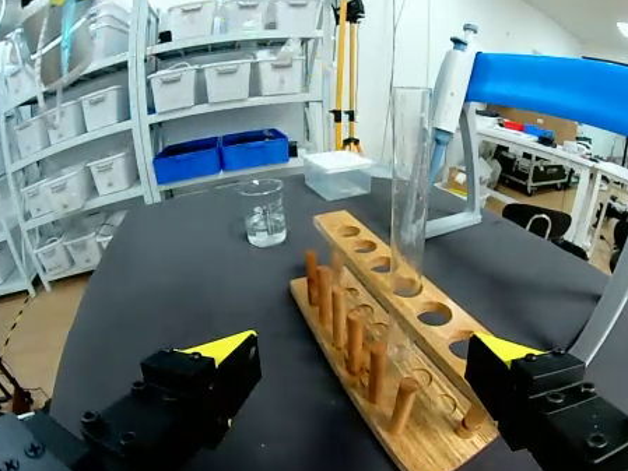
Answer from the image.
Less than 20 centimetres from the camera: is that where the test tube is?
Yes.
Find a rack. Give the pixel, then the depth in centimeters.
[395, 369], 20.3 centimetres
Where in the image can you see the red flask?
I don't see any red flask in this image.
